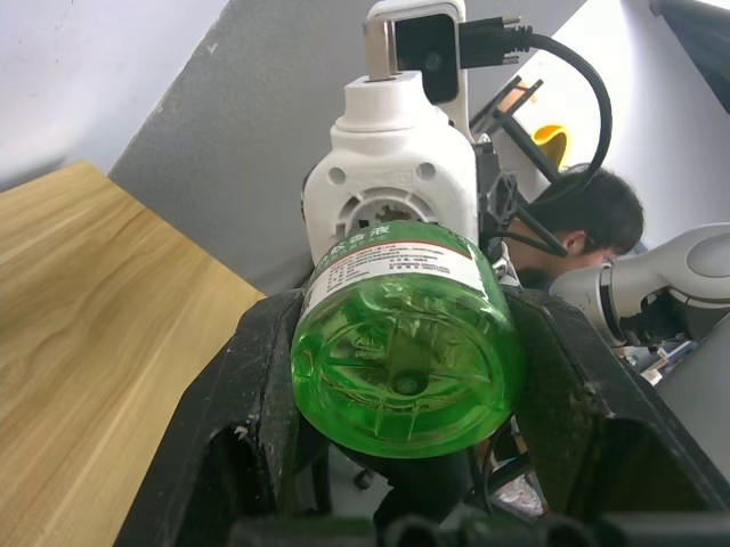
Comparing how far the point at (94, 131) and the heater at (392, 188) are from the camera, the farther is the point at (94, 131).
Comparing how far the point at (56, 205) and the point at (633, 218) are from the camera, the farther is the point at (633, 218).
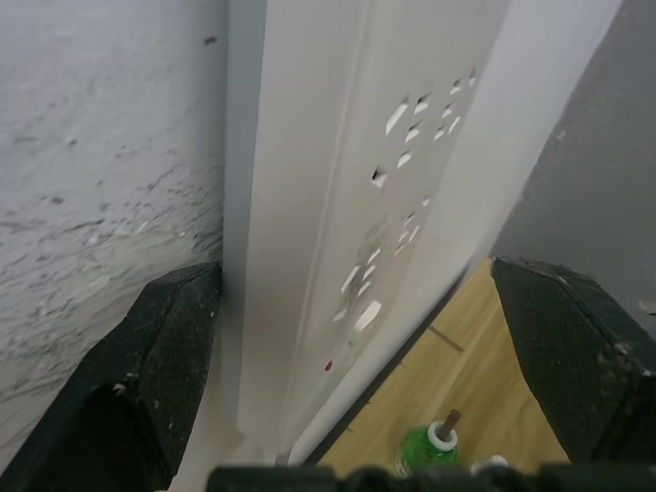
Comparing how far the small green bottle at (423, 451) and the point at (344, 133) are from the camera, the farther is the small green bottle at (423, 451).
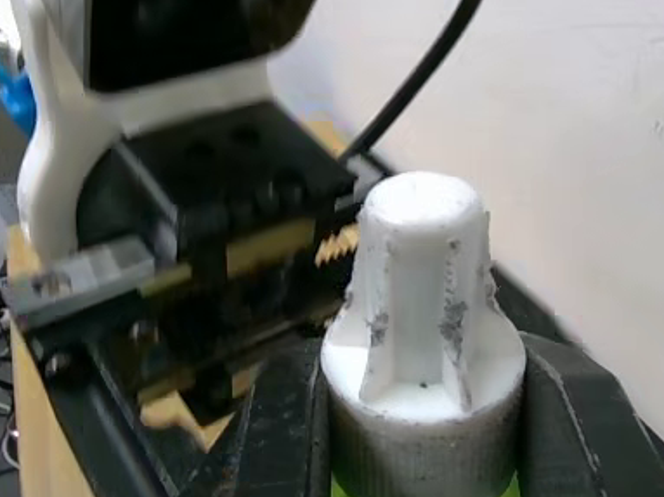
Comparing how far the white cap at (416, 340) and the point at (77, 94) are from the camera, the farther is the point at (77, 94).
